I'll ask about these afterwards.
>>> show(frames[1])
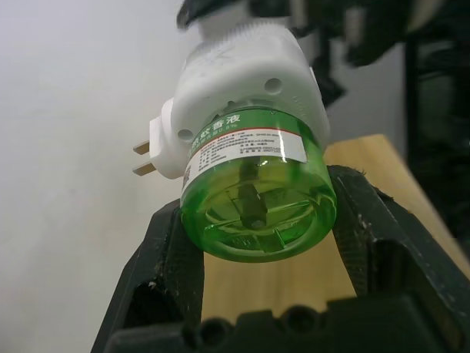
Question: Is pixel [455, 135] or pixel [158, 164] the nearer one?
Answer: pixel [158, 164]

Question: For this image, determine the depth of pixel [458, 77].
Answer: 0.787 meters

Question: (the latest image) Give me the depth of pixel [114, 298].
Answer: 0.065 meters

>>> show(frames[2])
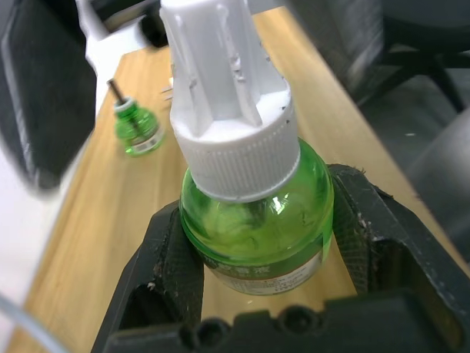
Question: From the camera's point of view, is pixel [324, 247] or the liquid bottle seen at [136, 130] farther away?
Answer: the liquid bottle seen at [136, 130]

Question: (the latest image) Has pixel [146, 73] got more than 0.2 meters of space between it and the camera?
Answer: yes

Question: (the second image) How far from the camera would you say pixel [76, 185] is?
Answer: 0.246 meters

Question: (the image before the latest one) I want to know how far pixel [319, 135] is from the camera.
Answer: 0.101 meters

